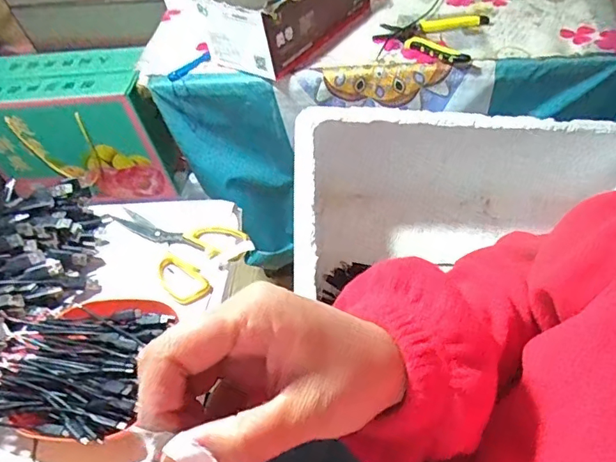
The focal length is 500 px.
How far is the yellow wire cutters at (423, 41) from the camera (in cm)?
74.8
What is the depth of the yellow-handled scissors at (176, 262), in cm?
55.7
